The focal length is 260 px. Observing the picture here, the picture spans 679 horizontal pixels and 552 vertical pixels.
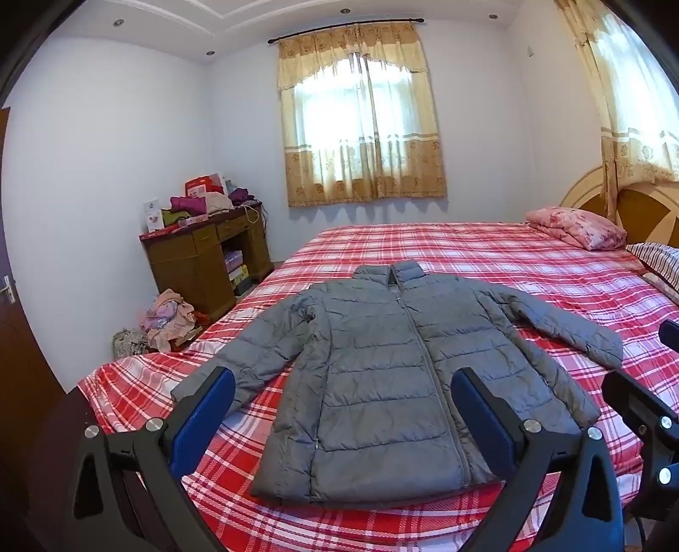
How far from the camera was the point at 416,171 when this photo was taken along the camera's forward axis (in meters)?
2.003

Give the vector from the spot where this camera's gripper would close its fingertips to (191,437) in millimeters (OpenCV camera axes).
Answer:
(-52, 14, -60)

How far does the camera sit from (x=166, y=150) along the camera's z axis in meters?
1.617

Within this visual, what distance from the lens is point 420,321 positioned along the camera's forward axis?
1.628ft

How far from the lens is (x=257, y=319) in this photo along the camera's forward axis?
55.3 cm

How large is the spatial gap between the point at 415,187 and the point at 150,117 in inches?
93.52

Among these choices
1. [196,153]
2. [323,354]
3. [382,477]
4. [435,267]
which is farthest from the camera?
[196,153]

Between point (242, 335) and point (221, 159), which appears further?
point (221, 159)

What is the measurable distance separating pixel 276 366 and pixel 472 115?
8.122 ft

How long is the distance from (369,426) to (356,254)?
0.770m

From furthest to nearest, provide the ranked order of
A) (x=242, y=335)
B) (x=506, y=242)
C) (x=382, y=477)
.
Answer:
(x=506, y=242)
(x=242, y=335)
(x=382, y=477)

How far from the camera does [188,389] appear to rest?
35.0cm

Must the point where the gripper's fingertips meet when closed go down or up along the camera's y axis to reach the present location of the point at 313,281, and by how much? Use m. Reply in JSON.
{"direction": "up", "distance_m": 0.074}

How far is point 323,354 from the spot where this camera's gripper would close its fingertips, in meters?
0.307

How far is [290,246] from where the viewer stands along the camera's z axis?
2.507 metres

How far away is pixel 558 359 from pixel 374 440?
35.7cm

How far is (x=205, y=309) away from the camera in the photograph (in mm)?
1661

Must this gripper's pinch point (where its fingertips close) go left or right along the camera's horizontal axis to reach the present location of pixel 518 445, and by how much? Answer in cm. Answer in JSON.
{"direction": "right", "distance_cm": 5.5}

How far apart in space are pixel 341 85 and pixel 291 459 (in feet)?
8.338

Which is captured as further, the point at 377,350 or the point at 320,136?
the point at 320,136

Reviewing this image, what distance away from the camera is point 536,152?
167.8 centimetres

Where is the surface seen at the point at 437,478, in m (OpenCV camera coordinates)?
(0.105, 0.202, 0.224)

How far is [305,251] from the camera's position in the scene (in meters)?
1.142

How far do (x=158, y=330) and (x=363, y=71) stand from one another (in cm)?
261.3

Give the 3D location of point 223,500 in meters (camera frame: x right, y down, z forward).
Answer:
(-0.145, 0.252, 0.225)

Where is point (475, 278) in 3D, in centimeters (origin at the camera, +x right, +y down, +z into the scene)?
(38.6, -4.8, 69.0)

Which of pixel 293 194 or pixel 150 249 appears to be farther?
pixel 293 194
